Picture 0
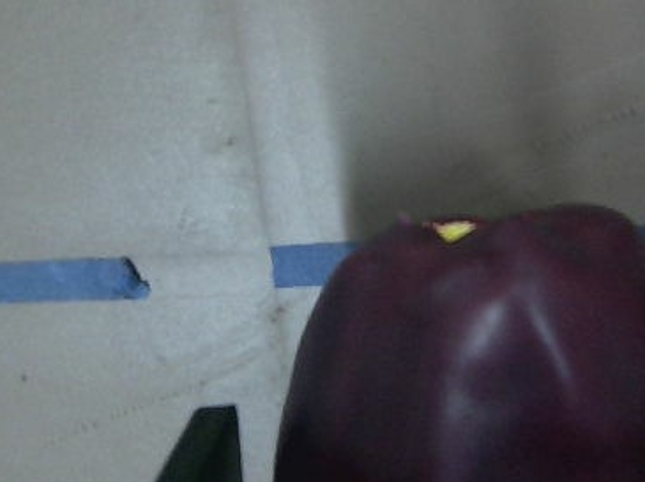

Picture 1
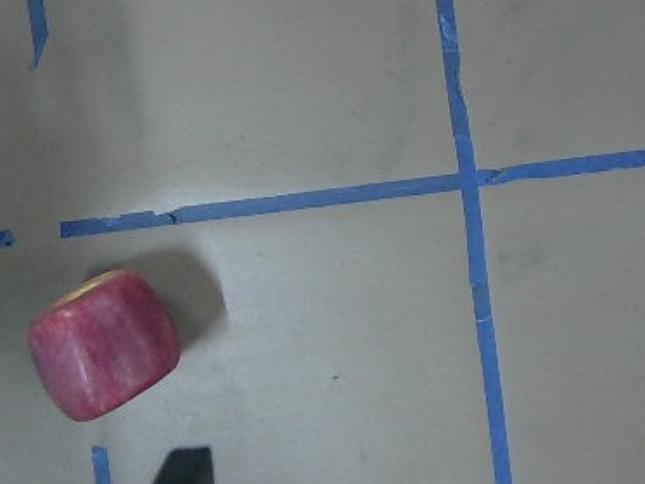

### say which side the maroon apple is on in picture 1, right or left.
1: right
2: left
2

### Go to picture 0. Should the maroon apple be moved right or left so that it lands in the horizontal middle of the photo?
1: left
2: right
1

